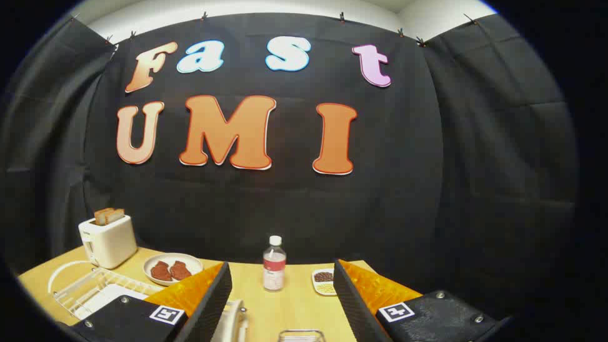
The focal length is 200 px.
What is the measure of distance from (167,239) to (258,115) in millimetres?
655

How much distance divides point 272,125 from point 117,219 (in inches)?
25.24

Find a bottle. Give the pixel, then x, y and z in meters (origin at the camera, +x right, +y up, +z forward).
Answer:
(274, 263), at (-0.066, -0.250, 0.433)

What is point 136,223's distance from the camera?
62.2 cm

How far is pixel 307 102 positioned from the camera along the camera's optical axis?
70.5cm

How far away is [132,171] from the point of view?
619mm

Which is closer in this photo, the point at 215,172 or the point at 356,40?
the point at 215,172

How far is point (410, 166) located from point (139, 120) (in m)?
1.12

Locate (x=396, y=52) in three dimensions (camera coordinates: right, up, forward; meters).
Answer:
(0.480, 0.678, 0.773)

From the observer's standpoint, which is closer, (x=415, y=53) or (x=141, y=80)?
(x=141, y=80)

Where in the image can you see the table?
(255, 306)

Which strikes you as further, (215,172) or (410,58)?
(410,58)

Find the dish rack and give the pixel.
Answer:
(90, 290)

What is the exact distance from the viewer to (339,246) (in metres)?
0.72

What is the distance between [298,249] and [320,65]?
32.16 inches

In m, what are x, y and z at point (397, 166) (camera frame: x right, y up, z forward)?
(0.368, 0.023, 0.748)

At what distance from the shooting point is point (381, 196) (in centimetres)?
74.3

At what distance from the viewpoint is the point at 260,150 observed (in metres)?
0.68

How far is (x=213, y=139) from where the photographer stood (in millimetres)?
658

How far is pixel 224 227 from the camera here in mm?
665
